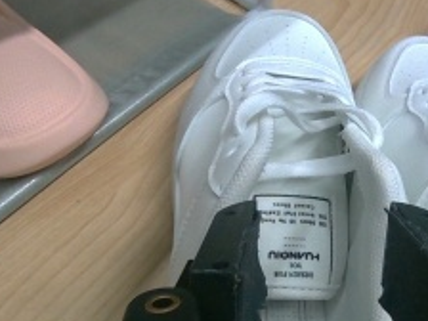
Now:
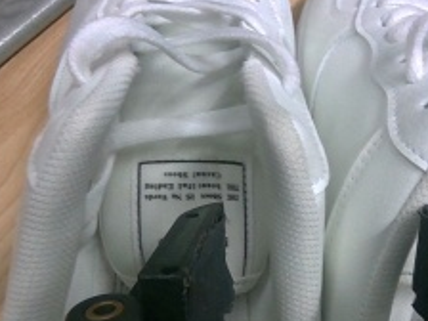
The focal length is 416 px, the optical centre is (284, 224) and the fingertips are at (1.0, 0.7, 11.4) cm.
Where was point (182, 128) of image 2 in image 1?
[292, 170]
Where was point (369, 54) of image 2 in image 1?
[422, 125]
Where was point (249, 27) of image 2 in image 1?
[341, 103]
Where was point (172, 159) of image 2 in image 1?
[279, 194]
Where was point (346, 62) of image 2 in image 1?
[403, 131]
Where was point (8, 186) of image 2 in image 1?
[125, 217]
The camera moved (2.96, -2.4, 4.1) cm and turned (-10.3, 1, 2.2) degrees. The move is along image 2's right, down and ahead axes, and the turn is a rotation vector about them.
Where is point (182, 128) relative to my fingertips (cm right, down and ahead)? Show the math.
Same point in image 1: (292, 170)
Lens distortion: small
Corrected for the turn = (292, 170) rotated by (10.3, -1, -2.2) degrees = (281, 91)
Shift in x = 281 - 182 = 99 px
Pixels from centre = 281 - 284 = -3 px
Depth = (focal length × move right - pixels from centre × move ahead) / shift = (416 × 2.96 - (-3) × 4.1) / 99 = (1231.36 - (-12.3)) / 99 = 1243.66 / 99 = 12.6 cm
Right of the camera = (x - centre x) × depth / focal length = (182 - 284) × 12.6 / 416 = -3.1 cm
Down from the camera = (y - centre y) × depth / focal length = (128 - 224) × 12.6 / 416 = -2.9 cm
Offset = (right, down, depth) - fingertips = (-3.1, -2.9, 12.6) - (1.0, 0.7, 11.4) = (-4.1, -3.6, 1.2) cm
Is that point where the fingertips would close? no
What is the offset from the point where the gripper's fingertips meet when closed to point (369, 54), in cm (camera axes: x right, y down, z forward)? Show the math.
Same point in image 1: (422, 125)
Lens distortion: small
Corrected for the turn = (422, 125) rotated by (10.3, -1, -2.2) degrees = (417, 37)
Shift in x = 417 - 369 = 48 px
Pixels from centre = 417 - 284 = 133 px
Depth = (focal length × move right - pixels from centre × move ahead) / shift = (416 × 2.96 - 133 × 4.1) / 48 = (1231.36 - 545.3) / 48 = 686.06 / 48 = 14.3 cm
Right of the camera = (x - centre x) × depth / focal length = (369 - 284) × 14.3 / 416 = 2.9 cm
Down from the camera = (y - centre y) × depth / focal length = (54 - 224) × 14.3 / 416 = -5.8 cm
Offset = (right, down, depth) - fingertips = (2.9, -5.8, 14.3) - (1.0, 0.7, 11.4) = (1.9, -6.5, 2.9) cm
Is that point where the fingertips would close? no
